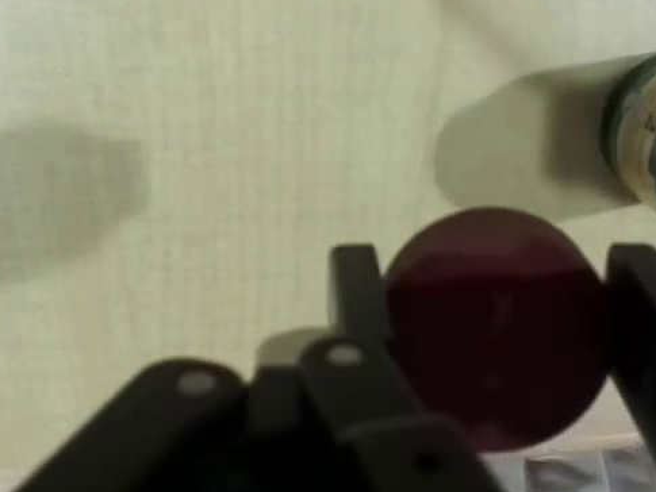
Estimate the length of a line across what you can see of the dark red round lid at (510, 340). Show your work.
True size ≈ 4.1 cm
Edges: (433, 224), (569, 428)
Size in pixels = √((569 − 433)² + (428 − 224)²) = 245 px
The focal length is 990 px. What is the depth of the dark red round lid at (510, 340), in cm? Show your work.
Distance from the camera = focal length × true size ÷ size in pixels = 990 × 4.1 ÷ 245 = 16.6 cm
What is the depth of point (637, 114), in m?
0.28
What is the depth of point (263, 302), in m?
0.32
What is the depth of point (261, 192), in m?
0.30
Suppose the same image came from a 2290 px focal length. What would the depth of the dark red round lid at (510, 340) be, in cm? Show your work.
Distance from the camera = focal length × true size ÷ size in pixels = 2290 × 4.1 ÷ 245 = 38.3 cm
